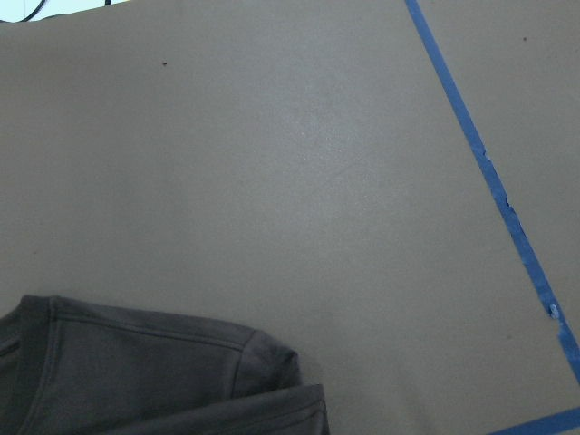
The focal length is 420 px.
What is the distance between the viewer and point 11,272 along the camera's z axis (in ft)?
0.951

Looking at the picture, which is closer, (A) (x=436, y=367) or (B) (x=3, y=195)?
(A) (x=436, y=367)

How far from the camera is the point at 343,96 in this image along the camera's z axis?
0.331 m

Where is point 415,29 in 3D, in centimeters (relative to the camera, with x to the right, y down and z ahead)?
(10.4, -15.7, 35.2)

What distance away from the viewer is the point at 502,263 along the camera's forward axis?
11.03 inches

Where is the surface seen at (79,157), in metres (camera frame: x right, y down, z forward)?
(-0.162, -0.045, 0.320)

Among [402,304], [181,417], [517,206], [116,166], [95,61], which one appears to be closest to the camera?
[181,417]

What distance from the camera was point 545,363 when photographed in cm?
25.7

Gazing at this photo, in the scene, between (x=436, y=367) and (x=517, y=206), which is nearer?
(x=436, y=367)

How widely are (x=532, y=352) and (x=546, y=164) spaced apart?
135mm

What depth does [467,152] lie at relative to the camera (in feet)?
1.017

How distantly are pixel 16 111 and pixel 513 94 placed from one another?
1.295 ft

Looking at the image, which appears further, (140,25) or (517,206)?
(140,25)

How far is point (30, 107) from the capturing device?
0.337 meters

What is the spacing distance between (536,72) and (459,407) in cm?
26.2

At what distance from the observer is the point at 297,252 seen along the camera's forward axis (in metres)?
0.288

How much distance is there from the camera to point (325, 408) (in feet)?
0.830

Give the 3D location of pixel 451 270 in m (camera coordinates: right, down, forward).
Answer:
(0.107, 0.036, 0.280)

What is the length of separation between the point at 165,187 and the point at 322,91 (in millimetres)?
143

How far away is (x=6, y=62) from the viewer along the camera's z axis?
13.95 inches

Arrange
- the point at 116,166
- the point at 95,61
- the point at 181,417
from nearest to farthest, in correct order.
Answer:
the point at 181,417 → the point at 116,166 → the point at 95,61

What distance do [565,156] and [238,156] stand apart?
0.241 meters

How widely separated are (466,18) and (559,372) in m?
0.281
